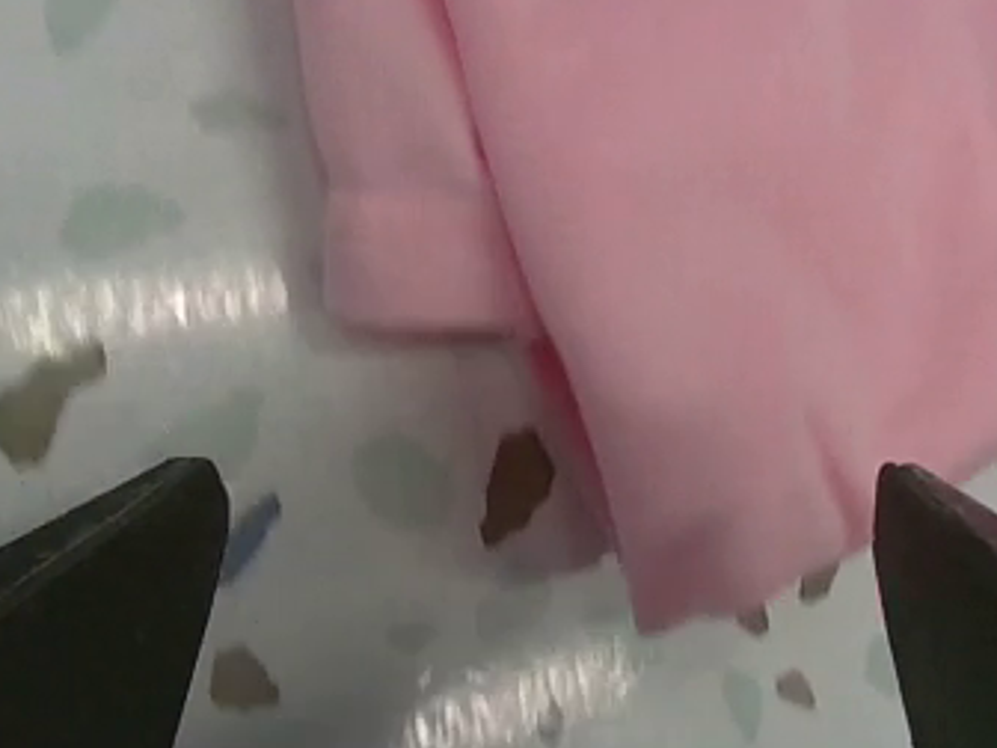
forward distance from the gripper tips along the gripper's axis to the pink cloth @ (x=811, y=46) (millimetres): 88
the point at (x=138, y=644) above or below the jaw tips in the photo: below
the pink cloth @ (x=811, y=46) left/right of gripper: right
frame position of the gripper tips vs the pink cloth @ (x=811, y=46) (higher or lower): lower
